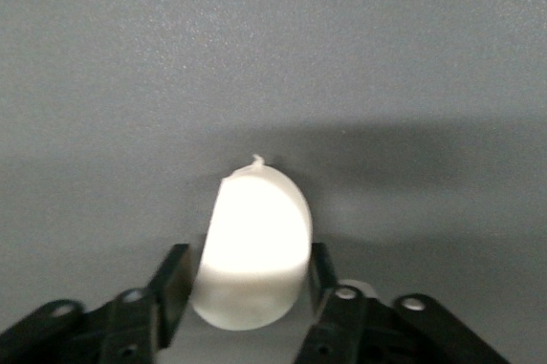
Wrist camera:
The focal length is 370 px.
**Question:** The off-white bun near (251, 240) width? Measure in inches. Answer in JSON.
**Answer:** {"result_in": 1.6}

**Question:** The length of the off-white bun near (251, 240) is what? Measure in inches. Answer in JSON.
**Answer:** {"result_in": 2.5}

**Question:** How far does the camera sit from the off-white bun near (251, 240)? Measure in inches. Answer in JSON.
**Answer:** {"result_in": 5.5}

